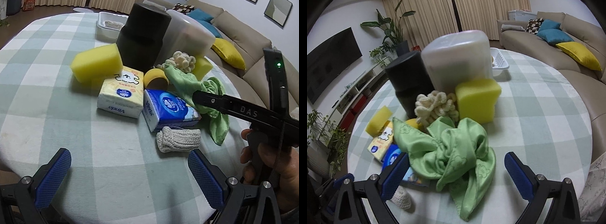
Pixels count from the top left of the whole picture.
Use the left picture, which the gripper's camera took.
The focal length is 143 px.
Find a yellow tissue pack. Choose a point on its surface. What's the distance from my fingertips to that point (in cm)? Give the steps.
Where the fingertips would meet: at (128, 146), depth ≈ 13.1 cm
Yellow tissue pack: at (122, 92), depth ≈ 16.0 cm
Forward = object depth − fingertip depth = 16.0 − 13.1 = 2.9 cm
Right of the fingertips ≈ -0.6 cm
Down from the fingertips ≈ -5.4 cm
Total distance = √(forward² + right² + down²) = √(2.9² + (-0.6)² + (-5.4)²) = 6.2 cm
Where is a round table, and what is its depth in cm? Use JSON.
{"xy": [37, 91], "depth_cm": 15.6}
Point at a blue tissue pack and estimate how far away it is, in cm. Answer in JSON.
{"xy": [170, 109], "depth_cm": 16.7}
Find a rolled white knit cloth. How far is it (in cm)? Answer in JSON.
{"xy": [178, 138], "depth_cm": 15.0}
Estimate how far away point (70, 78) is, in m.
0.188
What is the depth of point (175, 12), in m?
0.219
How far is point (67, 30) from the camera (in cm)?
29.3
